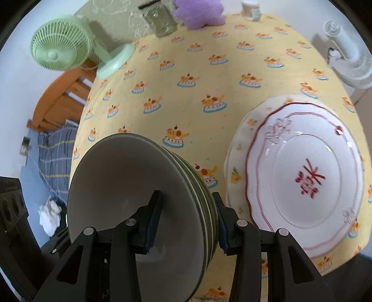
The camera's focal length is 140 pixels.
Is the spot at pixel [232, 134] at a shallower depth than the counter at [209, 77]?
yes
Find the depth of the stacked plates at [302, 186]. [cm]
In camera coordinates, the stacked plates at [302, 186] has a depth of 12.3 centimeters.
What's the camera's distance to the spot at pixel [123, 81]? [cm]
From the lens, the spot at pixel [123, 81] is about 31.3 centimeters away.
